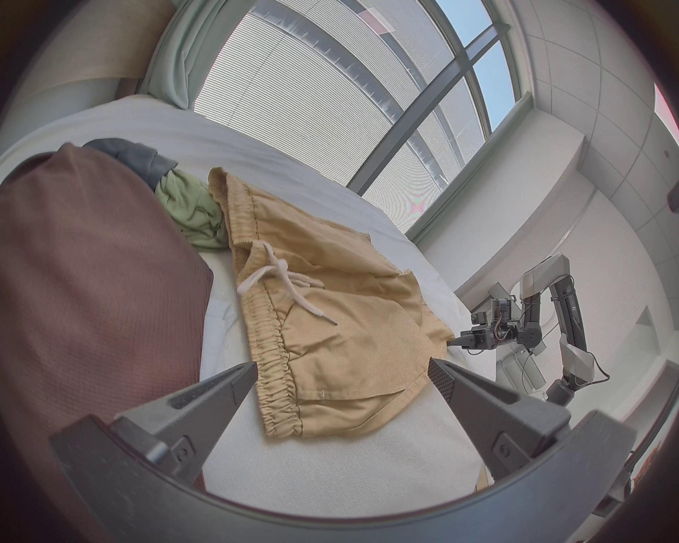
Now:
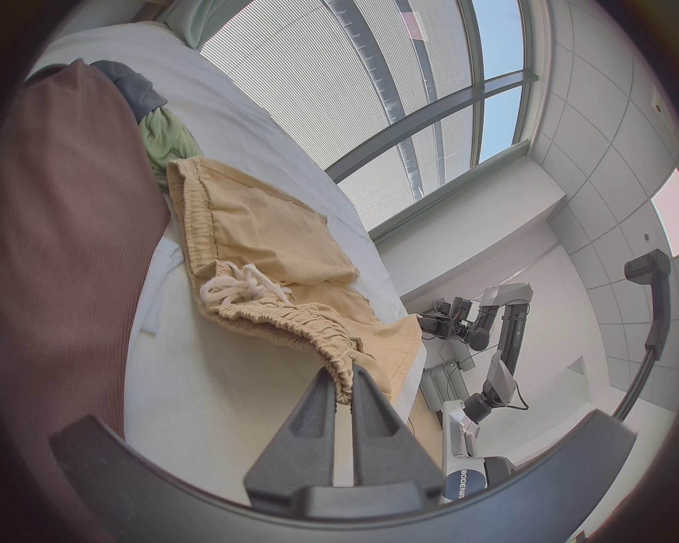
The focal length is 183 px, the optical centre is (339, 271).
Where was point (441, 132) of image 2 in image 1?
[443, 114]
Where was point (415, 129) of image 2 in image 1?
[418, 121]
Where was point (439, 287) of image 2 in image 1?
[490, 272]
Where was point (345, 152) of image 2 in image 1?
[360, 164]
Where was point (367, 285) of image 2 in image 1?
[421, 289]
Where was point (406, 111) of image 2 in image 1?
[403, 106]
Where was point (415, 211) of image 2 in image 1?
[444, 201]
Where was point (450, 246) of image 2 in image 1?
[490, 226]
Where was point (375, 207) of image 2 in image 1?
[404, 209]
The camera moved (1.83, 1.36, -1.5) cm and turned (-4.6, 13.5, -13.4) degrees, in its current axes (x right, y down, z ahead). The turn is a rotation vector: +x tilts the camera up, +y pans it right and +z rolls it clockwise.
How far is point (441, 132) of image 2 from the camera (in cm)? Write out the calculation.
Match in image 1: (443, 114)
Lens distortion: too large to triangulate
Depth by eye ≈ 131.7 cm
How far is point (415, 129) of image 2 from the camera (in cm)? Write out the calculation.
Match in image 1: (418, 121)
Lens distortion: too large to triangulate
Depth by eye ≈ 117.6 cm
